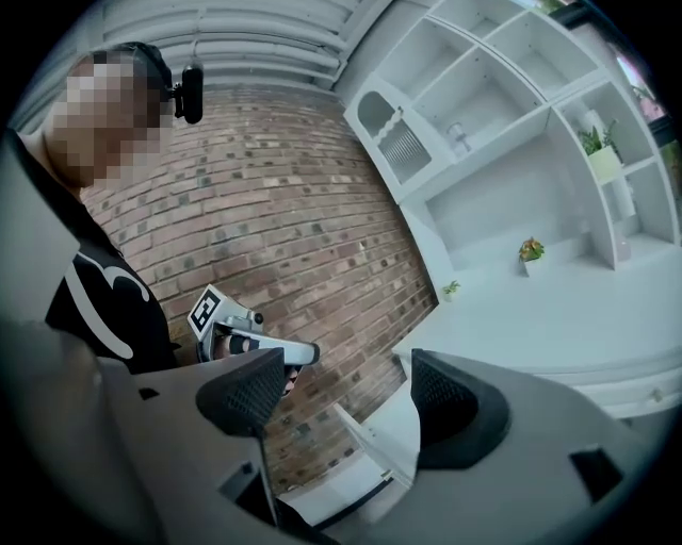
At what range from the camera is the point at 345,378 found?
1.761 ft

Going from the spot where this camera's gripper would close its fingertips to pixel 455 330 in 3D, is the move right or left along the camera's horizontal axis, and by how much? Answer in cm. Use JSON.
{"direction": "right", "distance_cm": 36.8}

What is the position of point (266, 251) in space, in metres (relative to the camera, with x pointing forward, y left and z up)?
(0.511, 0.251, 0.069)

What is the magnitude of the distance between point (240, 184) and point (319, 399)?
2.737 ft

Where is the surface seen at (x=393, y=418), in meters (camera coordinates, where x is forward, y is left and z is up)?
(0.401, -0.168, -0.475)

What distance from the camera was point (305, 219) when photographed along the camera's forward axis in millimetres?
605

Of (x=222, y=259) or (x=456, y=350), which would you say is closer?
(x=456, y=350)

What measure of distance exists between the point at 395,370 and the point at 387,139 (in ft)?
3.498

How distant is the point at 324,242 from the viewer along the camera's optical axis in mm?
624

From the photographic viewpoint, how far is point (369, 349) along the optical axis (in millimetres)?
610

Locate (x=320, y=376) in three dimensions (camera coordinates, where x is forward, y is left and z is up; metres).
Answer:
(0.497, 0.074, -0.359)

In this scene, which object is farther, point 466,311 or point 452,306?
point 452,306

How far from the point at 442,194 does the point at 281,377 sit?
1.047 metres

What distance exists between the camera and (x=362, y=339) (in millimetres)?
608

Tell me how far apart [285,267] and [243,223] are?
214mm

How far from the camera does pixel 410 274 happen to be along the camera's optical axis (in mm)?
829

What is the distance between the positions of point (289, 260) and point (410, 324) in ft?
2.101

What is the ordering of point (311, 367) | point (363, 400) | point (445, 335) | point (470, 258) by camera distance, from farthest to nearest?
point (470, 258), point (363, 400), point (311, 367), point (445, 335)

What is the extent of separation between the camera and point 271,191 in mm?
562

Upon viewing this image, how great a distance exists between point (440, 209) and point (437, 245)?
0.780 feet

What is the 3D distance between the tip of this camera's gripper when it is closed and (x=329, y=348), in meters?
0.485

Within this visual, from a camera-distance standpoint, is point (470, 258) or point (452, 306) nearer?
point (452, 306)

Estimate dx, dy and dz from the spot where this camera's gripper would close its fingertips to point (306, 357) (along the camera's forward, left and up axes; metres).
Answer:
(0.057, 0.032, -0.041)

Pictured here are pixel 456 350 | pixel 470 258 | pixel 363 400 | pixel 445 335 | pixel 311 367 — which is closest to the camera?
pixel 456 350

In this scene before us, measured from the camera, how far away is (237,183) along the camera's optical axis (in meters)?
0.501

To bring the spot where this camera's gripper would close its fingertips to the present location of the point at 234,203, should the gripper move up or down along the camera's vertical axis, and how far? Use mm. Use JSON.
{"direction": "up", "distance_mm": 296}

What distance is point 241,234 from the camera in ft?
1.575
